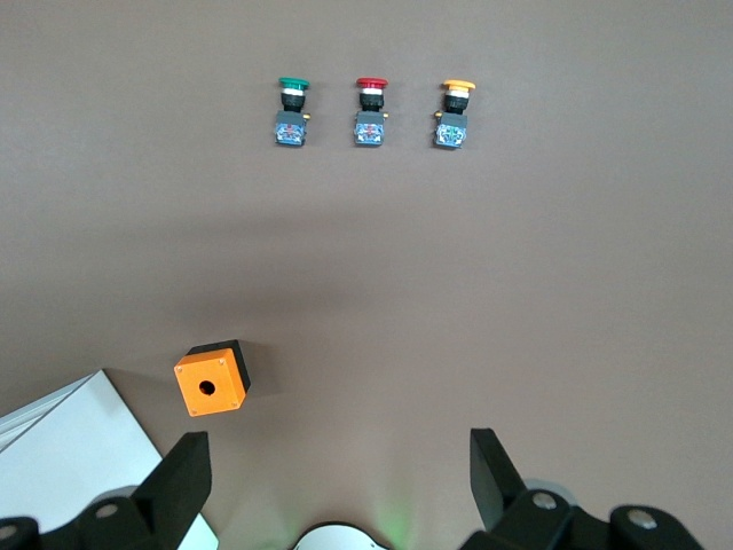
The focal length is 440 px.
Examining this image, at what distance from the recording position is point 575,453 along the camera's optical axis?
698mm

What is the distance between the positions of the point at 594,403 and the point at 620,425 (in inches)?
2.33

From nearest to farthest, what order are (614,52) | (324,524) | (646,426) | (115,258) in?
(614,52)
(115,258)
(646,426)
(324,524)

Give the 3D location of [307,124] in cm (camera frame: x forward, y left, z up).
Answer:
(56.6, 7.9, 19.5)

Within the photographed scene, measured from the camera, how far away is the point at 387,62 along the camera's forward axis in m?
0.546

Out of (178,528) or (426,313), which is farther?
(426,313)

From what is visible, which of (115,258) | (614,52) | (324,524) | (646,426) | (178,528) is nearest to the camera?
(178,528)

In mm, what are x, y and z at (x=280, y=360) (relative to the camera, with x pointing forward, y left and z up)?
(655, 132, -123)

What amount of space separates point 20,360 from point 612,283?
2.861 ft

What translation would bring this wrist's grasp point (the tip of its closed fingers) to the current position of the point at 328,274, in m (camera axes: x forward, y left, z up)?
(0.456, 0.046, 0.063)

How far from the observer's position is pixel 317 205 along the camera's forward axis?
0.594 m

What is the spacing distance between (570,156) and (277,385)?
52.1 cm

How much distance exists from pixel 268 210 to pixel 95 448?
391 mm

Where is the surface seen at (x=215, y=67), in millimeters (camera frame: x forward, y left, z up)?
(548, 191, 261)

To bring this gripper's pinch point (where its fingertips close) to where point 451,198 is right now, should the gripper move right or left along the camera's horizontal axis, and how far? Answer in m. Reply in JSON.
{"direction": "right", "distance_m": 0.121}

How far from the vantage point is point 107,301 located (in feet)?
2.066

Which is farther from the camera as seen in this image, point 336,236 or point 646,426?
point 646,426

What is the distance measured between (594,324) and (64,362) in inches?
30.90

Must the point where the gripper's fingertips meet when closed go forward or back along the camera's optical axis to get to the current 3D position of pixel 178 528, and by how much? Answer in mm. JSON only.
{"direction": "back", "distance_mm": 38}

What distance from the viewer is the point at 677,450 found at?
2.288 ft

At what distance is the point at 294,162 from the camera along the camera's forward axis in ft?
1.898

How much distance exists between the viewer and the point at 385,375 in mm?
661

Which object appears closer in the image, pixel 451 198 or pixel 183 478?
pixel 183 478

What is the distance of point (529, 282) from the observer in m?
0.623

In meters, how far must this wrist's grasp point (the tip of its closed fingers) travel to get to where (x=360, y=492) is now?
0.627

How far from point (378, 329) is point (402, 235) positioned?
0.141 m

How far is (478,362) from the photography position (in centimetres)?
65.6
